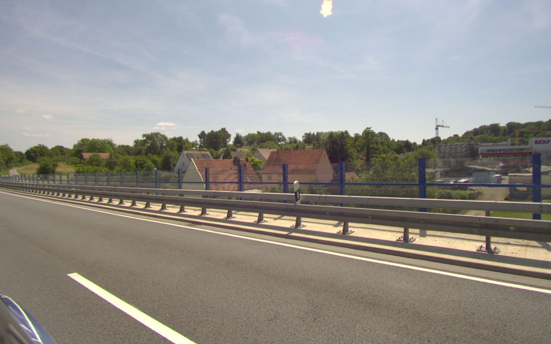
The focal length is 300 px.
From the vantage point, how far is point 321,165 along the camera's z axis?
67307mm

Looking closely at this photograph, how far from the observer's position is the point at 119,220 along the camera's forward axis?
1034 cm

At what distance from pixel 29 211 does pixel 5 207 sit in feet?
13.3

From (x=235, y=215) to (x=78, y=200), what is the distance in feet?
44.4

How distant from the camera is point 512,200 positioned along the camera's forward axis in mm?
4973

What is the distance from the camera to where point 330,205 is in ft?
22.3

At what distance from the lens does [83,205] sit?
1572cm

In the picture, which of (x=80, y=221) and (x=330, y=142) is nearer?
(x=80, y=221)

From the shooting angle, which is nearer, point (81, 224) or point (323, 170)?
point (81, 224)

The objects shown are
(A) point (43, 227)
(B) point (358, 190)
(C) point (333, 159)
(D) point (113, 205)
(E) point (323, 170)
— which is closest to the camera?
(A) point (43, 227)

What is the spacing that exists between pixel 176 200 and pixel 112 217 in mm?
2642

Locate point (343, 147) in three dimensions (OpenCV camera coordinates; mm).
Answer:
(17157, -5987, 76819)

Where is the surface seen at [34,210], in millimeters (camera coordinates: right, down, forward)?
(-11589, 1773, 14338)

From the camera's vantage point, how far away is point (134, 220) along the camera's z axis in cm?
1064

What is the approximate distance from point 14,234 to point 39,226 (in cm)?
128

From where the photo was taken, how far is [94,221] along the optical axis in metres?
10.2

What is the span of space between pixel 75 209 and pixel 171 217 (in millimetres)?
7605

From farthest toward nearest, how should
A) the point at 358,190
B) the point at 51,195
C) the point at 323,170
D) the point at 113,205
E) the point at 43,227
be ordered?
the point at 323,170 > the point at 358,190 > the point at 51,195 > the point at 113,205 > the point at 43,227

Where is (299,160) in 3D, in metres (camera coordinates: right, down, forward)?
(5.50, -2.56, 70.40)

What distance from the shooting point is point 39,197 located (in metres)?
22.2

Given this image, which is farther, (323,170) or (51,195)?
(323,170)

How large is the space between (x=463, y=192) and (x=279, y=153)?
39.7 m

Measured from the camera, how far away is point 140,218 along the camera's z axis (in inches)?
427
